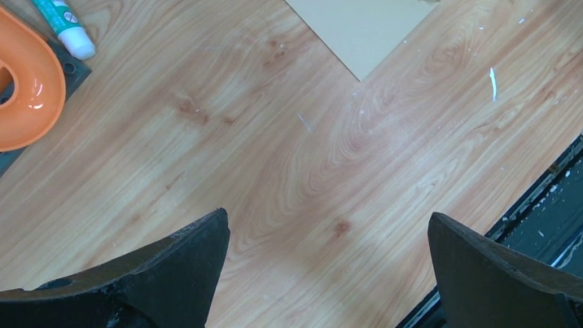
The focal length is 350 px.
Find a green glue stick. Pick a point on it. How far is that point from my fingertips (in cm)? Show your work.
Where the fingertips would meet: pixel (327, 219), depth ≈ 14.9 cm
Green glue stick: pixel (74, 34), depth ≈ 26.0 cm
Ahead = object depth - fingertip depth = 26.0 - 14.9 = 11.1 cm
Right of the fingertips ≈ -19.0 cm
Down from the fingertips ≈ -12.5 cm
Total distance = sqrt(ahead^2 + right^2 + down^2) = sqrt(11.1^2 + (-19.0)^2 + (-12.5)^2) = 25.3 cm
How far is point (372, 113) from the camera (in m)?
0.331
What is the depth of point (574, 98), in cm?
37.4
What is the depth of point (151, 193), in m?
0.298
